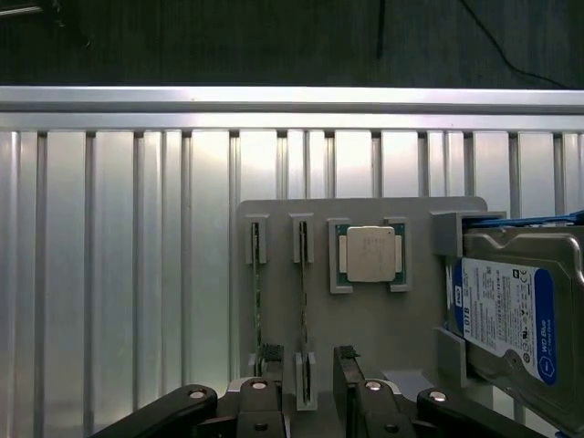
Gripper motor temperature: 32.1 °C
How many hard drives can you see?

There is one hard drive.

Report the depth value at the spot at pixel [366, 329].

Approximately 0.289 m.

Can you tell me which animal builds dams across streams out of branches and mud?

Beavers build dams across streams out of branches and mud.

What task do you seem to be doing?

Handling computer parts in a holder.

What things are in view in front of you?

I can see a processor, two thin upright circuit boards, a hard drive, a grey holder, a ridged metal surface and black gripper fingers.

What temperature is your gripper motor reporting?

My gripper motor is reporting 32.1 °C.

